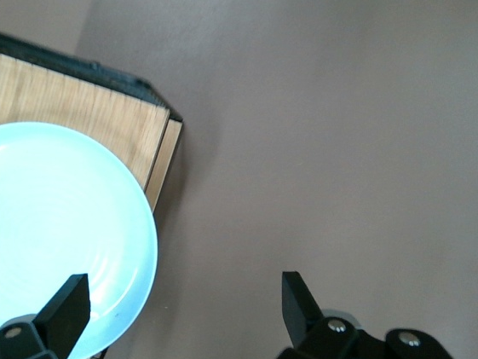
<question>Give me the side offset to the plate seen at [27, 234], measured from the fingertips. Give it in cm. Answer in JSON. Positive means right.</question>
<answer>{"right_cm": -12.8}</answer>
<question>Give the along-axis distance from the fingertip plane to the plate seen at [27, 234]. Give it in cm. Answer in JSON.</question>
<answer>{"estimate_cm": 9.1}</answer>
